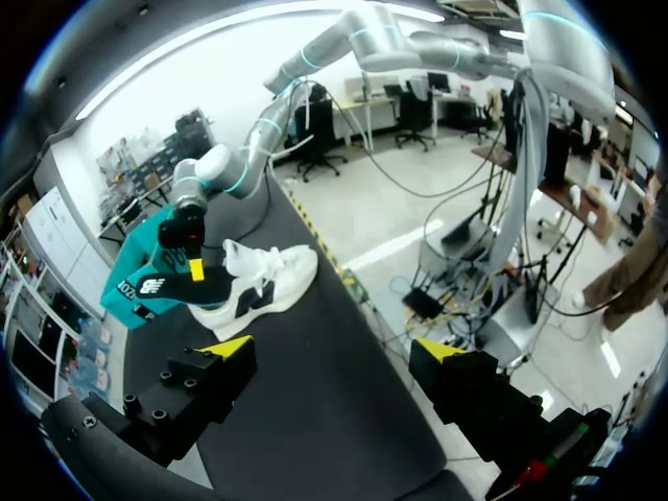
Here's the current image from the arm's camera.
> From the camera's point of view, is the shoe at (260, 288) more than 0.24 m away?
Yes.
> Are the camera and the spot at (221, 109) less than 1 m apart?
No.
> camera to the spot at (170, 175) distance pls
Reply in plain English.
The z-distance from the camera to the spot at (170, 175) is 2.15 m.
> Is the spot at (391, 172) nearer to the point the photo was taken from than the spot at (447, 199)?
No.
> How far off is the spot at (468, 123) from whoever took this picture? Reply in plain English.
The camera depth at the spot at (468, 123) is 2.96 m.
> Checking: how far is the spot at (494, 281) from my camera right now? Reply in plain English.
From the look of it, the spot at (494, 281) is 0.80 m from the camera.
> Checking: how far is the spot at (468, 129) from my camera right now? Reply in plain English.
In camera coordinates, the spot at (468, 129) has a depth of 3.33 m.
> Please determine how far apart the spot at (391, 172) and the spot at (447, 199) are. Reply in plain English.
The 3D distance between the spot at (391, 172) and the spot at (447, 199) comes to 0.80 m.
